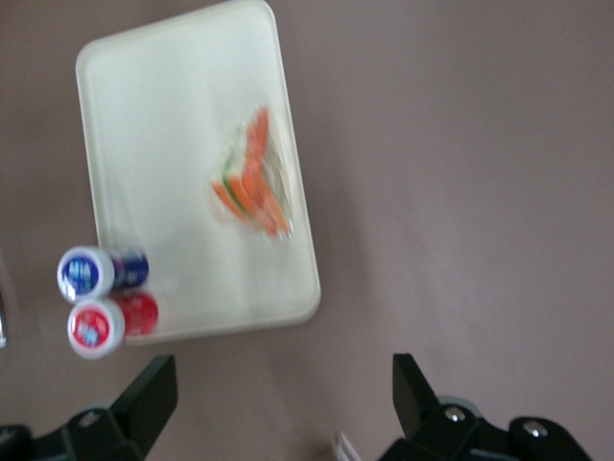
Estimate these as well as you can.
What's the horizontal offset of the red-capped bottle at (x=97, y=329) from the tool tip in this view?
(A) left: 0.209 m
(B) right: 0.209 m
(A) left: 0.209 m
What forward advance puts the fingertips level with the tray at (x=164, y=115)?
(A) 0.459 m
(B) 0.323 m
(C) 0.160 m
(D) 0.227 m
(B) 0.323 m
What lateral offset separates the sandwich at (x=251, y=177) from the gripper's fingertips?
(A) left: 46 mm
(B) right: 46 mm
(A) left: 46 mm
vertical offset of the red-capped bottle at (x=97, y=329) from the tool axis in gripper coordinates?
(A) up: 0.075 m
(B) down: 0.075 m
(B) down: 0.075 m
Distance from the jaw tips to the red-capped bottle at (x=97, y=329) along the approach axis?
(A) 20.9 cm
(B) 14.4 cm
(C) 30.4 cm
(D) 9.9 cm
(A) 20.9 cm
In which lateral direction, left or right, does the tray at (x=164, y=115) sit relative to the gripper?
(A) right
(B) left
(B) left
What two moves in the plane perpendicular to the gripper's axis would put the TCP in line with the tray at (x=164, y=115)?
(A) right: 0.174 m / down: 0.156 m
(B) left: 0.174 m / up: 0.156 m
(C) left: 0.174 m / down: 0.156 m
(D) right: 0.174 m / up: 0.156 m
(B) left: 0.174 m / up: 0.156 m
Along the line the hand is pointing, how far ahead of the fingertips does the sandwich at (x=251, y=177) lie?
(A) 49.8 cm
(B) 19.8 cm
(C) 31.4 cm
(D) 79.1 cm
(B) 19.8 cm
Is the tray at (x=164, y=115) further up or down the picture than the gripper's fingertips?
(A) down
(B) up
(B) up
